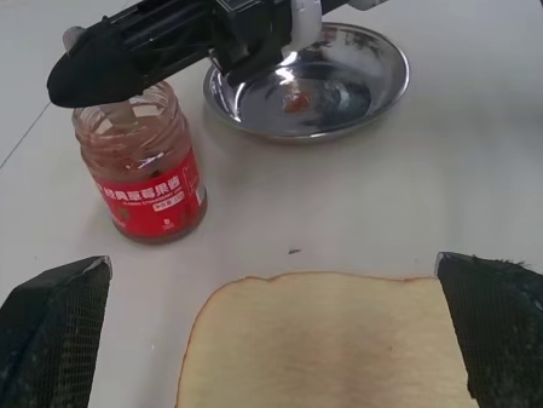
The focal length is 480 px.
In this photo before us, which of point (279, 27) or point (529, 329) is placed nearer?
point (529, 329)

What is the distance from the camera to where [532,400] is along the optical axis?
0.07 metres

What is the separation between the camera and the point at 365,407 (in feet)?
0.65

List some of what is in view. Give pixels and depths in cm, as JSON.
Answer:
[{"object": "round steel dish", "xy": [308, 80], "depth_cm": 36.6}]

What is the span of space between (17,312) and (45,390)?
0.040 feet

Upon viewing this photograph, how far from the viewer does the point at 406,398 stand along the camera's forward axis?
0.651 feet

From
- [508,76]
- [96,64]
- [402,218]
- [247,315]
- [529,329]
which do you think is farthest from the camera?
[508,76]

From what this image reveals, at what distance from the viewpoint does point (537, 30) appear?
386mm

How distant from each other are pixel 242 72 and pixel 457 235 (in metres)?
0.15

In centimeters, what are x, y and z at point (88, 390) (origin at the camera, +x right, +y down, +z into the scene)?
(-3.3, 3.4, 8.2)

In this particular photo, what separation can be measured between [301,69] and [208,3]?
0.631 feet

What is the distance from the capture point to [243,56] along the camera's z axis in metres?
0.20

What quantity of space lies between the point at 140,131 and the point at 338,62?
19.5 cm

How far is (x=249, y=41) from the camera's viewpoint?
0.19 meters

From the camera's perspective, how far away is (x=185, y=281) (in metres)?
0.27

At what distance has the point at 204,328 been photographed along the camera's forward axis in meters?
0.23

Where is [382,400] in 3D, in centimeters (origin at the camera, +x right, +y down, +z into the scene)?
(4.6, 8.2, 19.8)

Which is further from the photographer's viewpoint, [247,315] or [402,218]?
[402,218]
